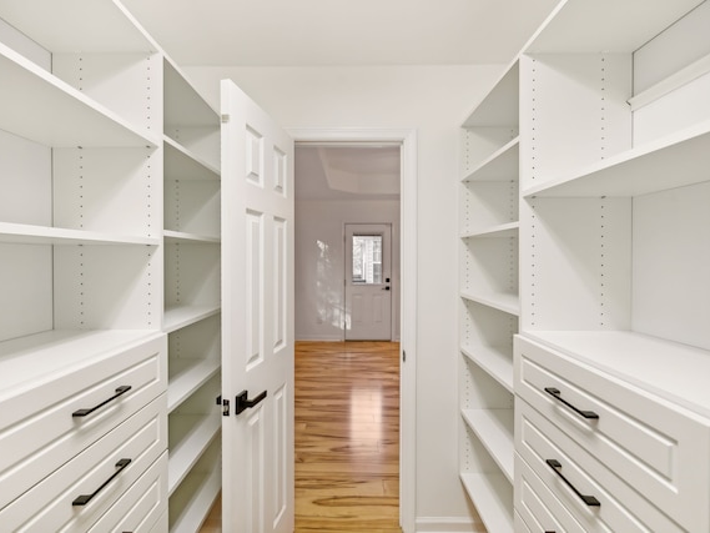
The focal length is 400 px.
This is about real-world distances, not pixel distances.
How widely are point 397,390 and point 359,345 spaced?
2.27 meters

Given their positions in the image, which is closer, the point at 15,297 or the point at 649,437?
the point at 649,437

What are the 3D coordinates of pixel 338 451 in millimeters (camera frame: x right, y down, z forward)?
(-123, 1377, 3011)

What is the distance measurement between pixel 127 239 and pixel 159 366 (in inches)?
16.9

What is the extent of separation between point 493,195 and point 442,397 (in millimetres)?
1130

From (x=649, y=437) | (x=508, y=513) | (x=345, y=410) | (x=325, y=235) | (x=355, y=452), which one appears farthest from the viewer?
(x=325, y=235)

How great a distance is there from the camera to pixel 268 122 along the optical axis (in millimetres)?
1712

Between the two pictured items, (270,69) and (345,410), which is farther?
(345,410)

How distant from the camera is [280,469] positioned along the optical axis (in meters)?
1.88

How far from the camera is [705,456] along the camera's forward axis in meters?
0.64

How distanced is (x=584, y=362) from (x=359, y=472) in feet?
7.06

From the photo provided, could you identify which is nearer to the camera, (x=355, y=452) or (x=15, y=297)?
(x=15, y=297)

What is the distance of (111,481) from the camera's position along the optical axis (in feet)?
3.41

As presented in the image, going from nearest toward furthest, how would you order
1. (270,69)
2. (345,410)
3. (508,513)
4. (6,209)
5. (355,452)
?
(6,209), (508,513), (270,69), (355,452), (345,410)

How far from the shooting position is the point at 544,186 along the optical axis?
1219 mm

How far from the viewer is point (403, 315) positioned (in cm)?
227

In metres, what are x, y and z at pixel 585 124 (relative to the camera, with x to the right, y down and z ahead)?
(0.76, -0.47, 1.36)

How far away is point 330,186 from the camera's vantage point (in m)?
6.07

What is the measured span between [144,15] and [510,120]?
176cm

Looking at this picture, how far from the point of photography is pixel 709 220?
109 cm

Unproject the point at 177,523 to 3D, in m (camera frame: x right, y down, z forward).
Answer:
(-0.78, 1.13, 1.74)

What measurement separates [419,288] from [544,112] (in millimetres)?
1117

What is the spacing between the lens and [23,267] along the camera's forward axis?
4.02 feet
